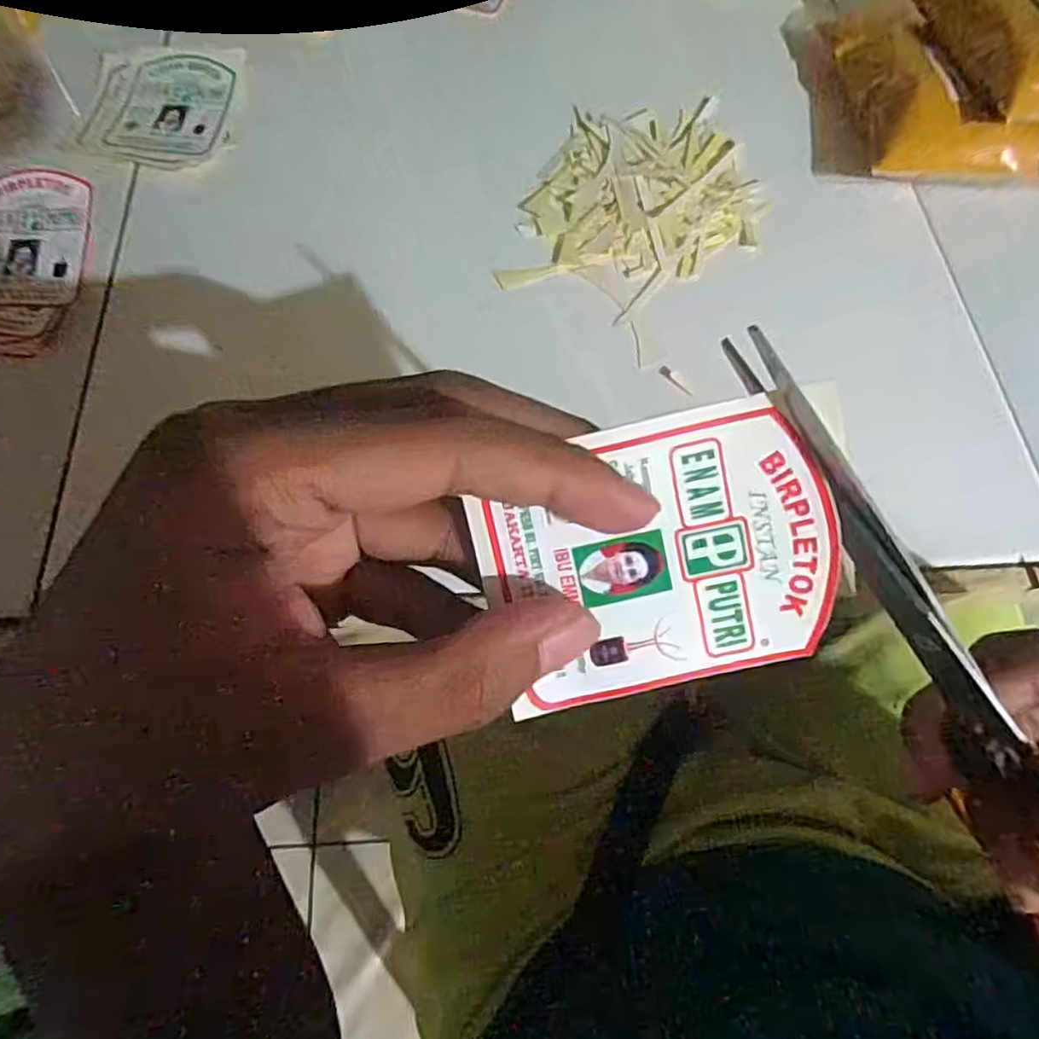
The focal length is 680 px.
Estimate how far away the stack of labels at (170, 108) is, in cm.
35.4
